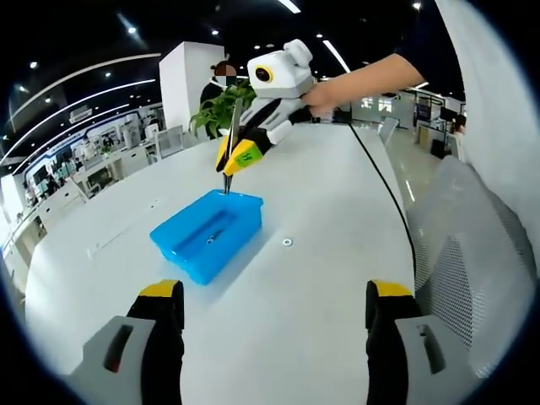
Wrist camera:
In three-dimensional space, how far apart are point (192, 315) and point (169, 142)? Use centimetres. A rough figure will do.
Estimated: 262 cm.
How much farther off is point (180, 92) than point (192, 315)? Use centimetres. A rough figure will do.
224 cm, approximately.
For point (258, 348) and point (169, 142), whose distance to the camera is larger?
Point (169, 142), I'd say.
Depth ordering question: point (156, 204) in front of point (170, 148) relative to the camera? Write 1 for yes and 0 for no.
1
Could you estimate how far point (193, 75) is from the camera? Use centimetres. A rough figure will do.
That's 232 cm.
